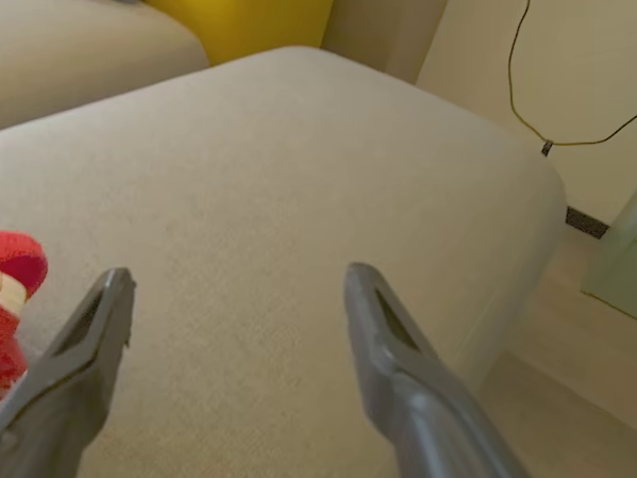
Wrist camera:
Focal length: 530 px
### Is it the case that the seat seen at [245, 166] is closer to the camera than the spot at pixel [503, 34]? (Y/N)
Y.

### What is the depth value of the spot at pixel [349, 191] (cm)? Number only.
55.5

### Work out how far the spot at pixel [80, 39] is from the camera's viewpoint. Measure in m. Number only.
0.684

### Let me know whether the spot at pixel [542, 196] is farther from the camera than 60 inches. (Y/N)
N.

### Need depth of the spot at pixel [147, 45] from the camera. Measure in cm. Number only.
75.7

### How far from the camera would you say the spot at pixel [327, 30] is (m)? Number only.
1.109

